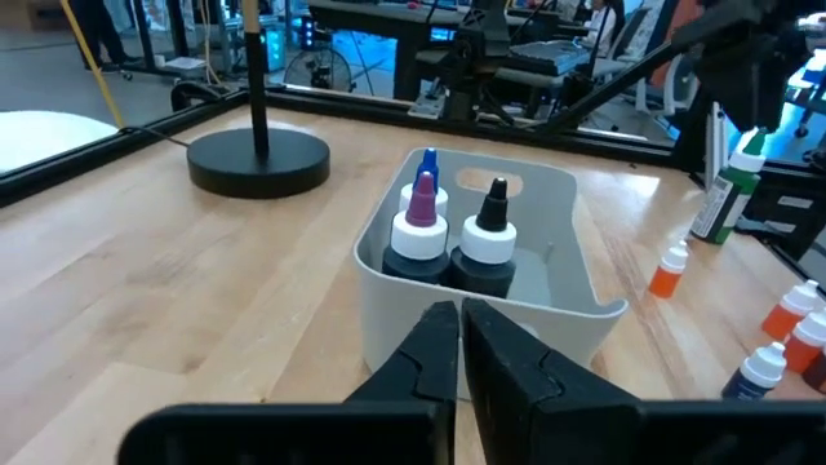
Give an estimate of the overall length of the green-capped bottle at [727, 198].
0.115 m
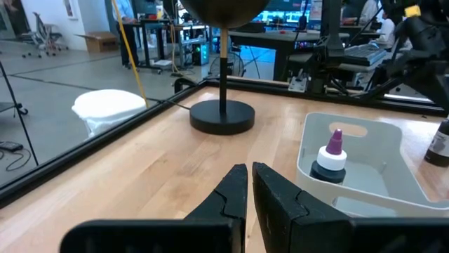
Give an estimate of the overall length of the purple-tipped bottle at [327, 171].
0.055 m
